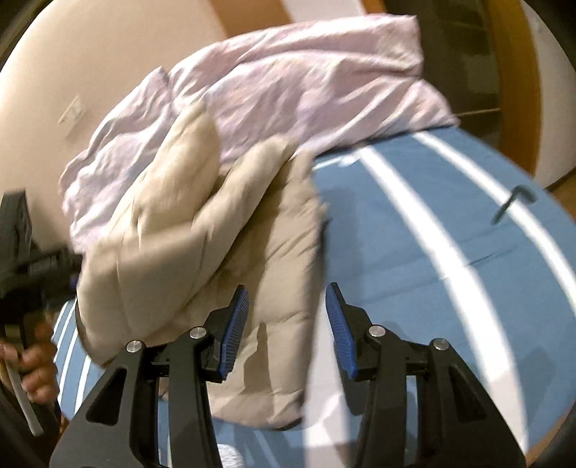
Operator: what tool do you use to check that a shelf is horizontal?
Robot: A spirit level
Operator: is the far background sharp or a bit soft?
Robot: A bit soft
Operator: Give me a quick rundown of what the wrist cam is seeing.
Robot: A beige garment, probably trousers, lies partly bunched up on a blue and white striped mattress or bedding. Pale pinkish crumpled fabric is behind it, with brown wooden furniture further back. Dark gripper fingers show at the bottom, and another dark device held by a hand is at the left edge.
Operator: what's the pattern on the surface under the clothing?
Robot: Blue with white stripes
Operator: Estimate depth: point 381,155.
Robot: 32.7 centimetres
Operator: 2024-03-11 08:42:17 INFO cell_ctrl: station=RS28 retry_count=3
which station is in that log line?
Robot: RS28
